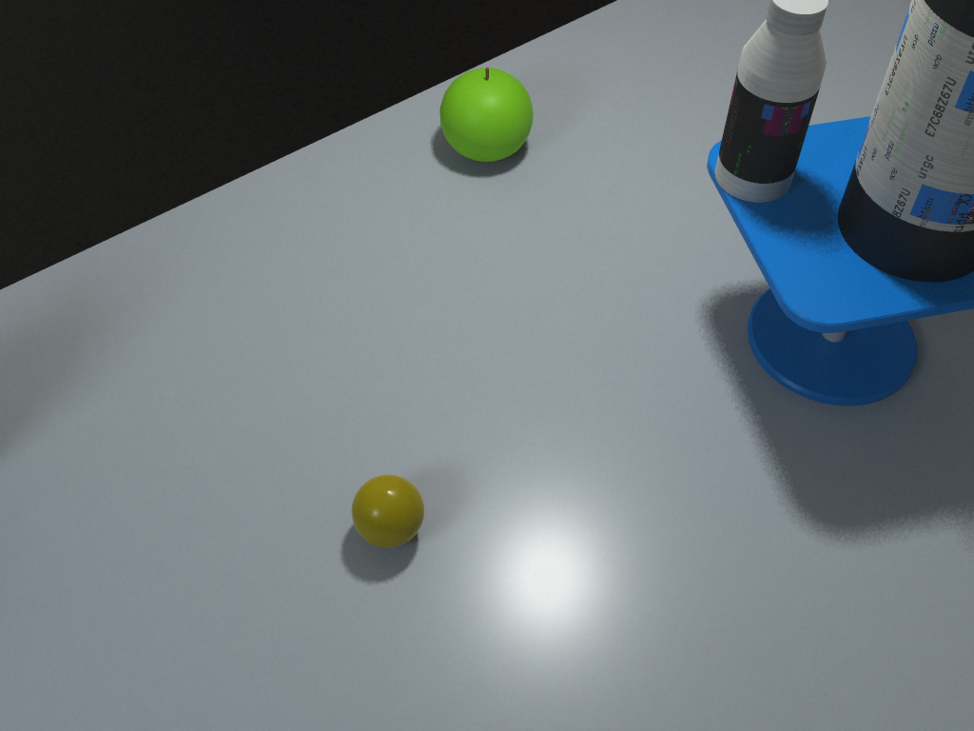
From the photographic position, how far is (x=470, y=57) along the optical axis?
2.46 m

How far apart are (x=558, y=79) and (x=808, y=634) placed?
0.52m

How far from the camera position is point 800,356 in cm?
75.0

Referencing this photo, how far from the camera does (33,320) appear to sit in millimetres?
772

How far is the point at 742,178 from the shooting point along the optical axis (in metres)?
0.66

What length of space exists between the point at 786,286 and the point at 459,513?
235mm

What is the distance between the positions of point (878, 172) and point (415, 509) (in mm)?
319

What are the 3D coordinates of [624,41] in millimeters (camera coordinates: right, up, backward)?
(122, 288, -986)

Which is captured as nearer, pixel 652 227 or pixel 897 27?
pixel 652 227

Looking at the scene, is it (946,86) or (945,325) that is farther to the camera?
(945,325)

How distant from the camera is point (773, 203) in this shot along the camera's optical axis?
26.45 inches

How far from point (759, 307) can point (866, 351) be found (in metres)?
0.08

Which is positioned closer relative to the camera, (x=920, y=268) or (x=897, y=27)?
(x=920, y=268)

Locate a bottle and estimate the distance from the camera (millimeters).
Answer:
[772, 101], 615 millimeters

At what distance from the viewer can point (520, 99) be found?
842mm

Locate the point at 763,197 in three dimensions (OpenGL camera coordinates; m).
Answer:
(0.167, 0.101, -0.669)

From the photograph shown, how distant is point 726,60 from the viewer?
970 millimetres

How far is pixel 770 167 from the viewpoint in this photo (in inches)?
25.63
